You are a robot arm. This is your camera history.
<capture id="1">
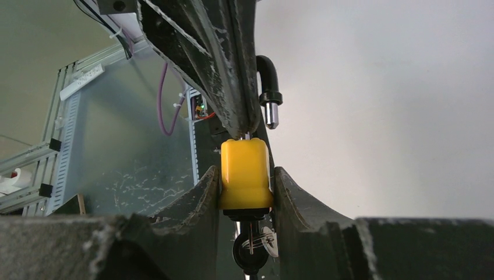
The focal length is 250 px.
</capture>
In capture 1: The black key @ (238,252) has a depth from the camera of 126 mm.
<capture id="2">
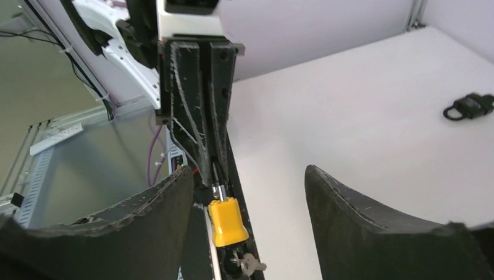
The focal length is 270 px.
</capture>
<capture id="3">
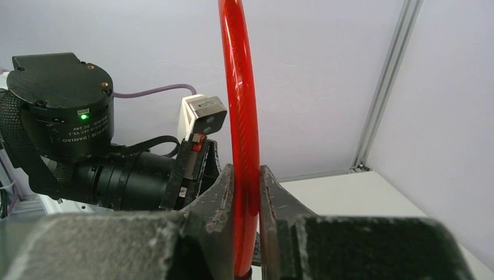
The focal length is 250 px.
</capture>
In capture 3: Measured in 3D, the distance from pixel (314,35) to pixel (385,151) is 437 mm.
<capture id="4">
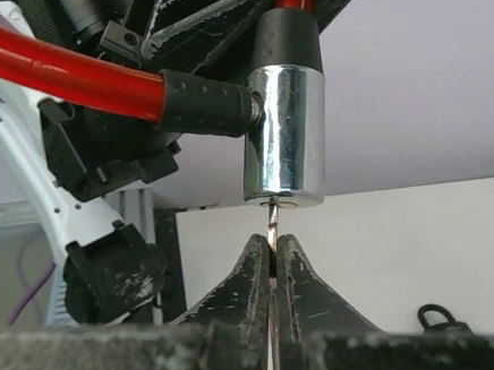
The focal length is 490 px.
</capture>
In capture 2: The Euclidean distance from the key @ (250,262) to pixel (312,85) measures 592 mm.
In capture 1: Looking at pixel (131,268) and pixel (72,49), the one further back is pixel (72,49).
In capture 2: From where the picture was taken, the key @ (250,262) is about 237 mm away.
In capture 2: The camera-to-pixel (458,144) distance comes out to 541 mm.
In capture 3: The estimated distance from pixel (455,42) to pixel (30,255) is 784 mm.
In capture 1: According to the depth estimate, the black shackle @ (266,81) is 116 mm from the camera.
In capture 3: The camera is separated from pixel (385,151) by 798 mm.
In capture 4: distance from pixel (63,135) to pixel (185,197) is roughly 508 mm
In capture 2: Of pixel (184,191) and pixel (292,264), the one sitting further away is pixel (292,264).
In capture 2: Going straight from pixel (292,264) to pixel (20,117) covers 997 mm.
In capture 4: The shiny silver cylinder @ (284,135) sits 134 mm from the camera.
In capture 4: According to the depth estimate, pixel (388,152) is 849 mm from the camera.
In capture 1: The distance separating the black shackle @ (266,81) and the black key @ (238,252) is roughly 85 mm.
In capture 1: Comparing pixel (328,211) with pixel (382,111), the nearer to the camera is pixel (328,211).
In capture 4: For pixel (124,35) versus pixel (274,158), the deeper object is pixel (124,35).
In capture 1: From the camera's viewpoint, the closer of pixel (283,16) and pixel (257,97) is pixel (257,97).
